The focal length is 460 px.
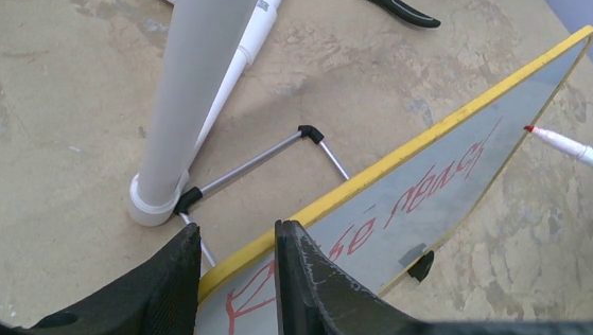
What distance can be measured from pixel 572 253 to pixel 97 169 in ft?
1.62

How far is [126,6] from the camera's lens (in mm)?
400

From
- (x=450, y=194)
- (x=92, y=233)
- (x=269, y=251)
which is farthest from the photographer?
(x=92, y=233)

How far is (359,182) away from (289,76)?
0.951ft

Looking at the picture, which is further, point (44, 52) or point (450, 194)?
point (44, 52)

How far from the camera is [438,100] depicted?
51.7cm

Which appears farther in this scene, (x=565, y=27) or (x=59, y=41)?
(x=565, y=27)

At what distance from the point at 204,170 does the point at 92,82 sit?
0.383ft

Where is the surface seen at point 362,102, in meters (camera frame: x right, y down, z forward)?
(0.066, -0.067, 0.471)

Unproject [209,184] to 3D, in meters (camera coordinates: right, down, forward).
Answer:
(-0.071, 0.014, 0.366)

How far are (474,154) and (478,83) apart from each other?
1.043 ft

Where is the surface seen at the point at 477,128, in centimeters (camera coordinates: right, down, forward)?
(9.2, -2.0, 23.6)

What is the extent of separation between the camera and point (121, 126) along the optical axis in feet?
1.18

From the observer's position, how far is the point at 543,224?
1.684ft

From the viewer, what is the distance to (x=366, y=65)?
0.49 meters

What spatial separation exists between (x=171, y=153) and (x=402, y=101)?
12.87 inches

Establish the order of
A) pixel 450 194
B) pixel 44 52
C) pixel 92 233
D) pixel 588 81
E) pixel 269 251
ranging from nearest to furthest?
1. pixel 269 251
2. pixel 450 194
3. pixel 92 233
4. pixel 44 52
5. pixel 588 81

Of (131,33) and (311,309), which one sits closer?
(311,309)

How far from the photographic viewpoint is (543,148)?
55.9 centimetres

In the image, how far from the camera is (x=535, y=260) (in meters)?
0.49

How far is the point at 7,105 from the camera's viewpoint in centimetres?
32.9

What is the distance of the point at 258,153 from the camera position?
0.40 metres
